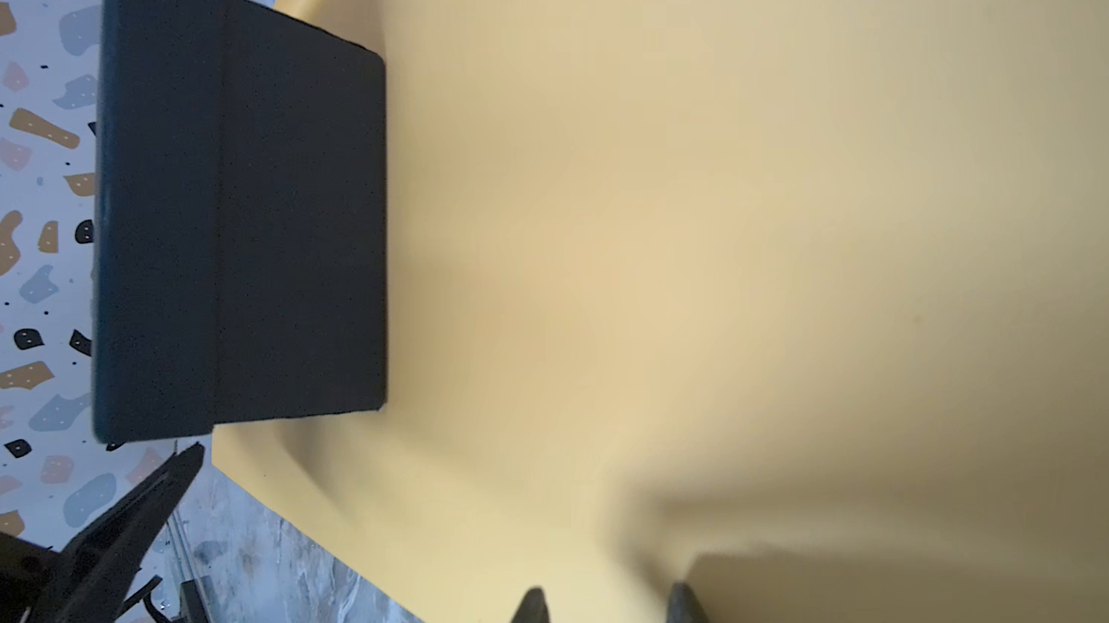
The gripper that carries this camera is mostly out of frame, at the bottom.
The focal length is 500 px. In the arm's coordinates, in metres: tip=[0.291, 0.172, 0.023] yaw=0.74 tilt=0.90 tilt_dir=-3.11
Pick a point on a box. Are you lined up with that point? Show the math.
Box: at (290, 234)
Spot straight below the gripper: (643, 597)
Gap right in the picture ≈ -0.114 m
Gap up in the picture ≈ 0.083 m
Picture right, in the arm's axes = (cos(yaw), sin(yaw)) = (cos(0.74), sin(0.74)) = (0.738, 0.674)
Picture up, in the arm's axes = (-sin(yaw), cos(yaw)) = (-0.674, 0.738)
Move = gap right × picture right + gap up × picture up = -0.114 × (0.738, 0.674) + 0.083 × (-0.674, 0.738) = (-0.140, -0.016) m
New position = tip + move = (0.291, 0.172) + (-0.140, -0.016) = (0.151, 0.156) m
Length of the move = √((-0.140)² + (-0.016)²) = 0.141 m
Lined up (within 0.02 m)? 0.141 ≥ 0.02, so no
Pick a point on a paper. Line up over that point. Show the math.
Paper: at (754, 195)
Spot straight below the gripper: (643, 597)
Gap right in the picture ≈ 0.028 m
Gap up in the picture ≈ 0.071 m
Picture right, in the arm's axes = (cos(yaw), sin(yaw)) = (cos(0.74), sin(0.74)) = (0.738, 0.674)
Picture up, in the arm's axes = (-sin(yaw), cos(yaw)) = (-0.674, 0.738)
Move = gap right × picture right + gap up × picture up = 0.028 × (0.738, 0.674) + 0.071 × (-0.674, 0.738) = (-0.027, 0.071) m
New position = tip + move = (0.291, 0.172) + (-0.027, 0.071) = (0.264, 0.243) m
Length of the move = √((-0.027)² + 0.071²) = 0.076 m
Lined up before moving (within 0.02 m)? 0.076 ≥ 0.02, so no
